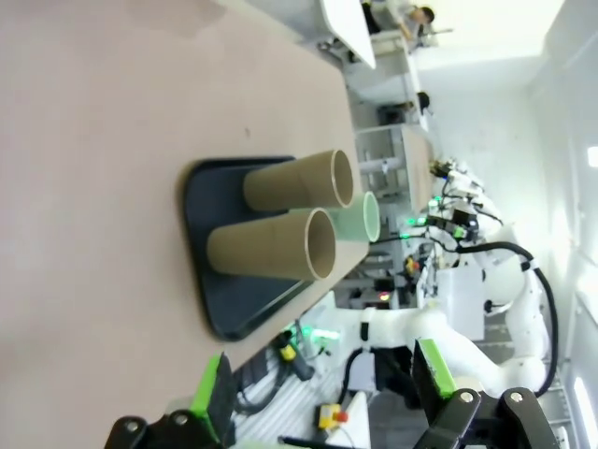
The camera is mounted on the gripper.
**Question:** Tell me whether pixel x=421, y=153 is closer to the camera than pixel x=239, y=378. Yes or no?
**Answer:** no

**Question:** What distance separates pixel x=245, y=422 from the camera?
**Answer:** Maybe 699 millimetres.

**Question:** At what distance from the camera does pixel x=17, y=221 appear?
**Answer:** Its depth is about 229 millimetres.

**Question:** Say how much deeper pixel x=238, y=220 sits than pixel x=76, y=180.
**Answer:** It's 230 millimetres deeper.

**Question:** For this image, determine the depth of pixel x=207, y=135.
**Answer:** About 469 millimetres.

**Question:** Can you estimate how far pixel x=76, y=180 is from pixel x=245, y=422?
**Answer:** My estimate is 652 millimetres.

